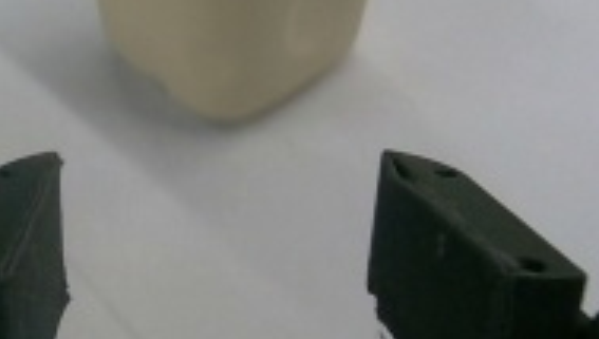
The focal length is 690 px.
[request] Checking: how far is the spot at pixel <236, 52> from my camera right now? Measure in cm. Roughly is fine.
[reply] 22
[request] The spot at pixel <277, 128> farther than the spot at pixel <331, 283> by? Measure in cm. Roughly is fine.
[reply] 4
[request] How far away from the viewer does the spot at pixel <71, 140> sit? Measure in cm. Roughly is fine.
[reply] 24
